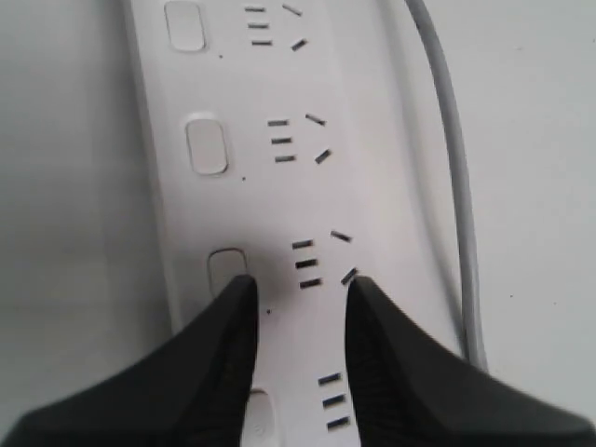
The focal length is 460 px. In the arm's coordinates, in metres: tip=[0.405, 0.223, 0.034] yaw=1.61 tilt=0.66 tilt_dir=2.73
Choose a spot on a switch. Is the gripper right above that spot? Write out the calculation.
Switch: at (223, 264)
Spot straight below the gripper: (276, 329)
Error right in the image ≈ -0.017 m
Error up in the image ≈ 0.019 m
Image right, in the arm's axes = (cos(yaw), sin(yaw)) = (cos(1.61), sin(1.61)) = (-0.039, 0.999)
Image up, in the arm's axes = (-sin(yaw), cos(yaw)) = (-0.999, -0.039)
Move = error right × image right + error up × image up = -0.017 × (-0.039, 0.999) + 0.019 × (-0.999, -0.039) = (-0.018, -0.018) m
Goal = tip + move = (0.405, 0.223) + (-0.018, -0.018) = (0.387, 0.205) m
Length of the move = √((-0.018)² + (-0.018)²) = 0.025 m
Lined up (within 0.02 m)? 0.025 ≥ 0.02, so no
